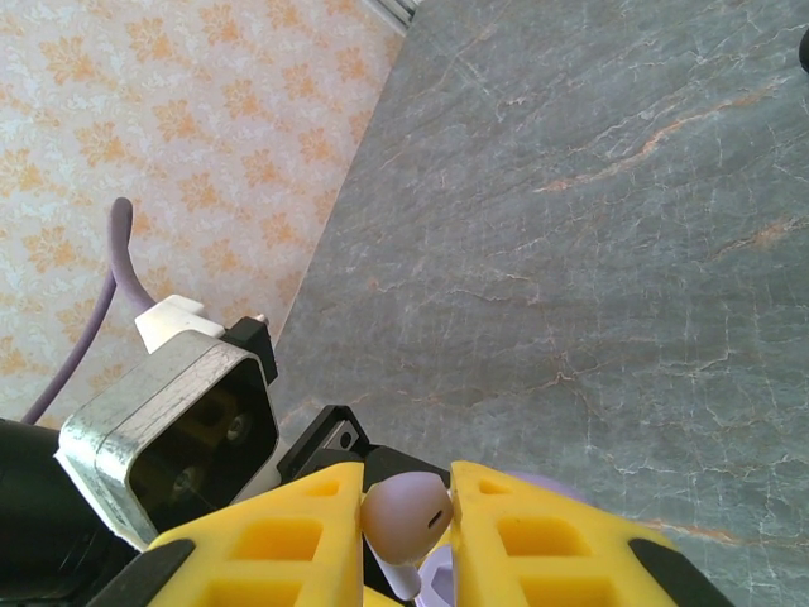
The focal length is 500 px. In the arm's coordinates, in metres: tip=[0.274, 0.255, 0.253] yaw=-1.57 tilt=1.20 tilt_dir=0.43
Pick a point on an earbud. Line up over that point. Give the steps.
Earbud: pixel (406, 511)
Spot straight below the gripper: (411, 485)
Gap right in the image ≈ 0.006 m
Gap up in the image ≈ -0.006 m
Image right, in the arm's axes = (cos(yaw), sin(yaw)) = (cos(-1.57), sin(-1.57)) = (0.001, -1.000)
Image up, in the arm's axes = (-sin(yaw), cos(yaw)) = (1.000, 0.001)
Move = gap right * image right + gap up * image up = 0.006 * (0.001, -1.000) + (-0.006) * (1.000, 0.001) = (-0.006, -0.006) m
New position = tip + move = (0.274, 0.255) + (-0.006, -0.006) = (0.268, 0.249) m
Distance to move = sqrt((-0.006)^2 + (-0.006)^2) = 0.008 m
Already lined up (within 0.02 m)? 0.008 < 0.02, so yes
